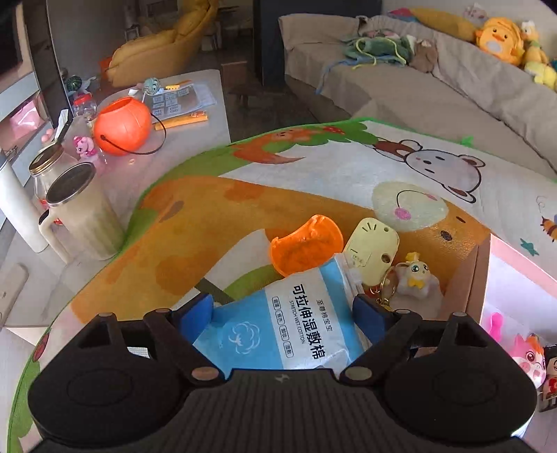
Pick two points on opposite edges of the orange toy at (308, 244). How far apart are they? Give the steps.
Actual span ≈ 5.7 cm
Endpoints: (273, 265), (338, 228)
Apparent span = sqrt((338 - 273)^2 + (265 - 228)^2) = 75 px
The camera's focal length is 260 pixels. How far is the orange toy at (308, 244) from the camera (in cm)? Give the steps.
Distance from the camera = focal length * actual span / apparent span = 260 * 5.7 / 75 = 19.8 cm
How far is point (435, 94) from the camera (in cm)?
77.5
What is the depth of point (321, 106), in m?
1.116
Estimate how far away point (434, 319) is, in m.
0.174
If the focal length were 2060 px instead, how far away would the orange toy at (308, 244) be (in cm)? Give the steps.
Distance from the camera = focal length * actual span / apparent span = 2060 * 5.7 / 75 = 156.6 cm
